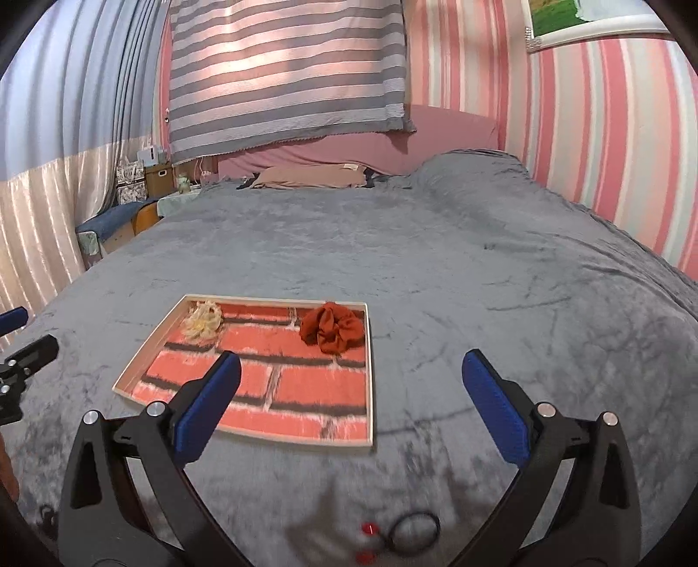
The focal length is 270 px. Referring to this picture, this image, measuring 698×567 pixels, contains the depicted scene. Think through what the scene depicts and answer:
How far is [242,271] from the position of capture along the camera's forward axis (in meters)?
0.58

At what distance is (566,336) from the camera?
326 millimetres

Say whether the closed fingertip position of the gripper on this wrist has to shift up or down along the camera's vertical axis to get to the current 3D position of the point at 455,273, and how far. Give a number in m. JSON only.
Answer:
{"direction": "up", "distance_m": 0.047}

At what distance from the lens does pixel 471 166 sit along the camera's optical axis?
4.261 feet

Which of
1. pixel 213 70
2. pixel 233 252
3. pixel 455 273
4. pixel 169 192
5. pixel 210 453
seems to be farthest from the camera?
pixel 169 192

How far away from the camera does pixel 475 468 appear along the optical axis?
20.8 centimetres

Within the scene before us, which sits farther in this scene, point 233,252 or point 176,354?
point 233,252

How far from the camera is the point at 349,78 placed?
4.532ft

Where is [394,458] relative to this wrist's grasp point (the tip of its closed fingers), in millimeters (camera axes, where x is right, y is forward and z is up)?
(46, 106, -154)

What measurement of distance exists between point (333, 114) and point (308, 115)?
158 millimetres

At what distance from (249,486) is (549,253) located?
2.197 ft

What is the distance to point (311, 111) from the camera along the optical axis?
1491 millimetres

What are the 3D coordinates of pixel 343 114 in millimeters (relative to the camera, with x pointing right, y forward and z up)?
(-35, 1508, 1051)

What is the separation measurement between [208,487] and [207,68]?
86.41 inches

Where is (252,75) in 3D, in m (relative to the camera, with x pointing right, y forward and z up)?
(-0.649, 1.348, 1.360)

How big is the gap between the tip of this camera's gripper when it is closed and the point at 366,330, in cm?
25.4

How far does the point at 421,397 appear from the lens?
0.31 metres

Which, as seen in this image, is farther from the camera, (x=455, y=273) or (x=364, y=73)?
(x=364, y=73)

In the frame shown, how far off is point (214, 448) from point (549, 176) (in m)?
1.69

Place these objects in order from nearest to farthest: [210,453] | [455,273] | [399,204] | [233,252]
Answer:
[210,453] < [455,273] < [233,252] < [399,204]

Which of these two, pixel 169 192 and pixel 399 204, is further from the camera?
pixel 169 192

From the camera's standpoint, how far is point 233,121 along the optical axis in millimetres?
1495

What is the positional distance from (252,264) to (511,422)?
61.4 centimetres

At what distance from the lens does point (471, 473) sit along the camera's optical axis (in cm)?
20.3

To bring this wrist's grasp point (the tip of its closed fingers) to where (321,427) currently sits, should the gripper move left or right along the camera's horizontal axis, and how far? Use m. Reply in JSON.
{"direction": "left", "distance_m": 0.031}

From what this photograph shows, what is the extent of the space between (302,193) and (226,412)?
3.804 feet

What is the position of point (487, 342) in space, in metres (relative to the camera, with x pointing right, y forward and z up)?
(0.223, 0.384, -0.104)
